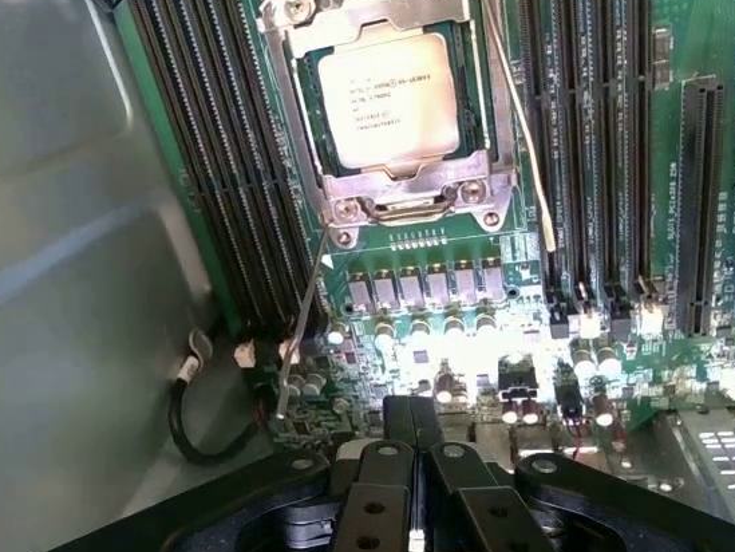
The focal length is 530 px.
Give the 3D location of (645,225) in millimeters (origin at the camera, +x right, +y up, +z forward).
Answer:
(96, 17, 181)

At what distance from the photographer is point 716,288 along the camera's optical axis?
0.191m

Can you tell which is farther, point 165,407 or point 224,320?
point 224,320

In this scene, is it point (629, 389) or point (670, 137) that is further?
point (629, 389)

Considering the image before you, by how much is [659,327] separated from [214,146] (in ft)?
0.562

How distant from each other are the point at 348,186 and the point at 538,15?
8.1 centimetres

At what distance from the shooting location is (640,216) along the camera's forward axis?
0.593ft

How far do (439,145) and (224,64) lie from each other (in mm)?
80

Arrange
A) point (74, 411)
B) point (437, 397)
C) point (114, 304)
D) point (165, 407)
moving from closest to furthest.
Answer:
1. point (74, 411)
2. point (114, 304)
3. point (165, 407)
4. point (437, 397)

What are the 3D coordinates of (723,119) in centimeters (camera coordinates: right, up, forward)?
(11.3, 5.0, 16.5)

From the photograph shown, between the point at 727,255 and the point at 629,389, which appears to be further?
the point at 629,389

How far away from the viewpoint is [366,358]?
9.16 inches

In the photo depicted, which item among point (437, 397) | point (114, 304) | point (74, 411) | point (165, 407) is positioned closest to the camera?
point (74, 411)

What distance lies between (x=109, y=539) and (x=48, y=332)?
0.295 ft

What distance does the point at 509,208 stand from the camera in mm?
189

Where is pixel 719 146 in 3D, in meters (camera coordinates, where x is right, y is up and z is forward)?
(0.110, 0.040, 0.162)

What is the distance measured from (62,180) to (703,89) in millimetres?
194

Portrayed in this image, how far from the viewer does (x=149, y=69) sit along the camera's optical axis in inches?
7.34

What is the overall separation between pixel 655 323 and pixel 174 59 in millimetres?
191

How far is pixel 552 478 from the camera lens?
0.323ft

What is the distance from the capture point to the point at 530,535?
0.253 ft

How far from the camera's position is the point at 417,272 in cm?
20.4

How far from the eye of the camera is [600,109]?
166mm
